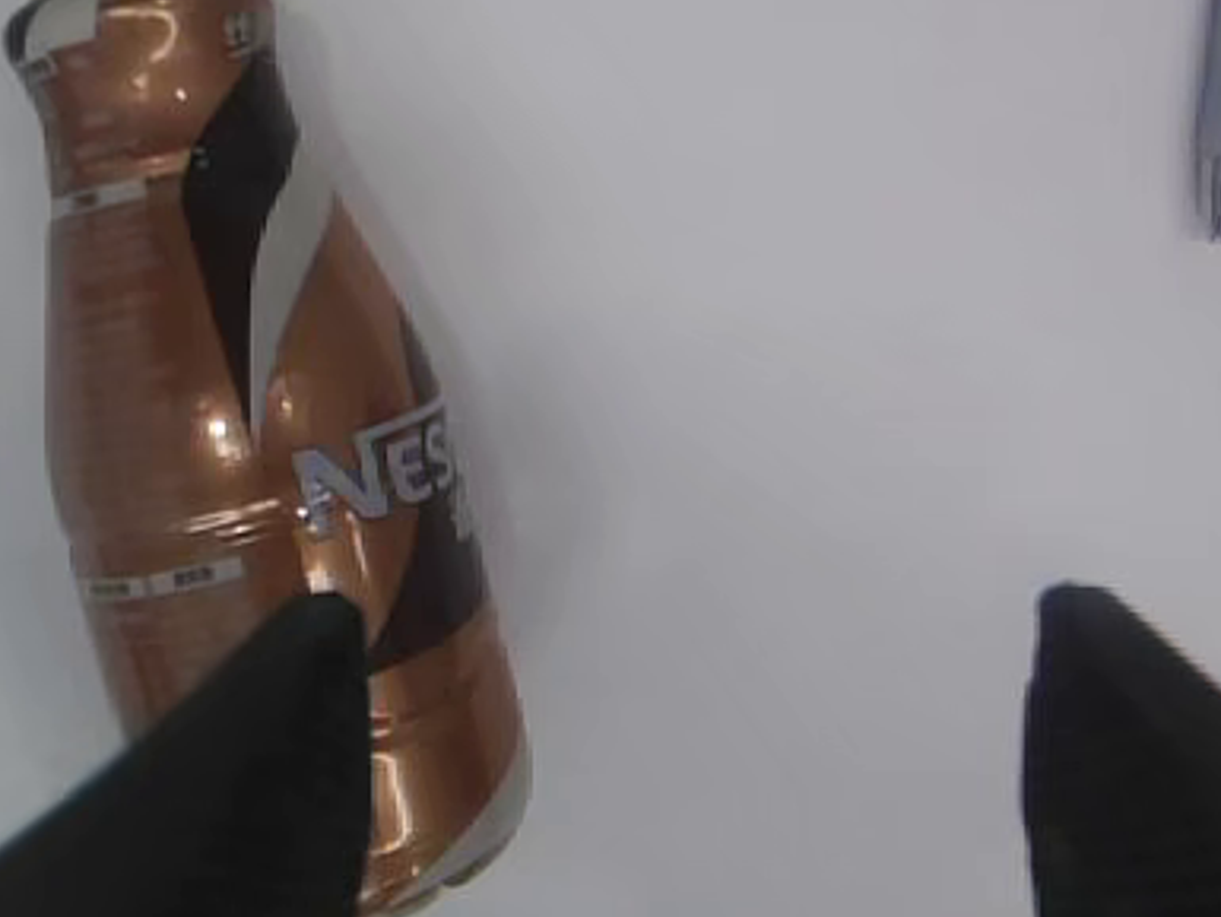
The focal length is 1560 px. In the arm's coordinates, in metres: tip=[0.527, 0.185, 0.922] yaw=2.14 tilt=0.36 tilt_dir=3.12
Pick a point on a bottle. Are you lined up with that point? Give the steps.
Bottle: pixel (245, 420)
Spot straight below the gripper: (506, 407)
Error right in the image: about -0.040 m
Error up in the image: about 0.008 m
Image right, in the arm's axes = (cos(yaw), sin(yaw)) = (cos(2.14), sin(2.14)) = (-0.539, 0.842)
Image up, in the arm's axes = (-sin(yaw), cos(yaw)) = (-0.842, -0.539)
Move = error right * image right + error up * image up = -0.040 * (-0.539, 0.842) + 0.008 * (-0.842, -0.539) = (0.015, -0.038) m
Target = tip + move = (0.527, 0.185) + (0.015, -0.038) = (0.542, 0.147) m
Distance to move = sqrt(0.015^2 + (-0.038)^2) = 0.041 m
Lined up (within 0.02 m)? 0.041 >= 0.02, so no
